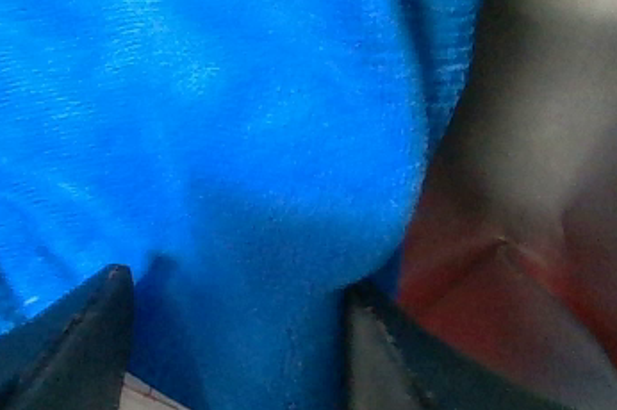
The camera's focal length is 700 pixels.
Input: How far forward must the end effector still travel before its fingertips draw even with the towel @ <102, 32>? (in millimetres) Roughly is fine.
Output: ~22 mm
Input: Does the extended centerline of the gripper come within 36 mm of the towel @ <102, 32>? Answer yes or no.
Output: no
